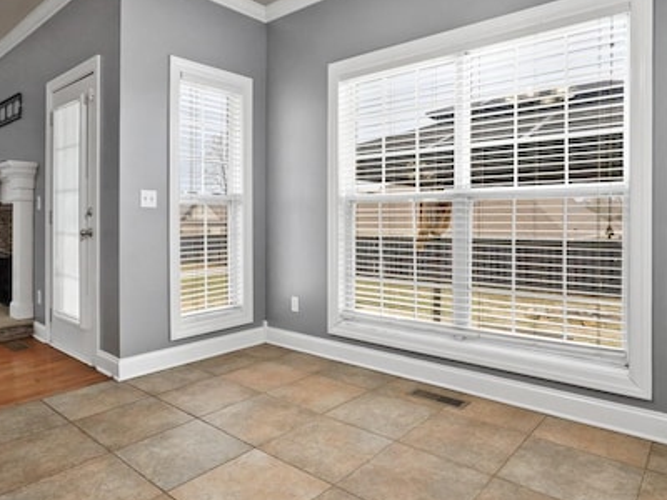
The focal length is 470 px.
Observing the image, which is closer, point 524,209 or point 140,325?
point 524,209

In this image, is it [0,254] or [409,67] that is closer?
[409,67]

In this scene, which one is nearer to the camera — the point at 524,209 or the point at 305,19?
the point at 524,209

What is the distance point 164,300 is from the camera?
3.31 metres

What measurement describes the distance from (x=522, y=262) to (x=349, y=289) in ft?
4.24

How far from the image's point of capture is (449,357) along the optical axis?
2.96 meters

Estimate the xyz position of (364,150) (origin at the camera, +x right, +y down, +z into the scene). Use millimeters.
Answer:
(221, -731, 3382)

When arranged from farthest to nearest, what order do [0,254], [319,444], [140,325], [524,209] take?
1. [0,254]
2. [140,325]
3. [524,209]
4. [319,444]

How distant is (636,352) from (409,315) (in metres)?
1.30

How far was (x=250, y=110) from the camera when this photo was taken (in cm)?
381

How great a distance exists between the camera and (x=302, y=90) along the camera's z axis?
368 centimetres

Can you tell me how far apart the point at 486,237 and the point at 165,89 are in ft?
7.86

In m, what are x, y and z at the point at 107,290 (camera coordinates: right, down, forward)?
(-1.57, 0.28, 3.21)

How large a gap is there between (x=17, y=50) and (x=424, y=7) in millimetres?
3996

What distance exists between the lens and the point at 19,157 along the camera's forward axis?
4500mm

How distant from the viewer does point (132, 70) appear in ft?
10.0

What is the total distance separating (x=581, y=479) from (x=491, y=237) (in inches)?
51.3

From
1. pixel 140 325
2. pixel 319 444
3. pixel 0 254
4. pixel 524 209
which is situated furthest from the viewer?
pixel 0 254

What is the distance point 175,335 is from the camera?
3367mm

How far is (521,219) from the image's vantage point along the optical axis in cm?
269

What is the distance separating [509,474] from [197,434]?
1.45 metres

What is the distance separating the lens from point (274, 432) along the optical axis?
2384mm

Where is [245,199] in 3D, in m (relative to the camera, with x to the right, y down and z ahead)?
(-0.73, -0.43, 3.83)
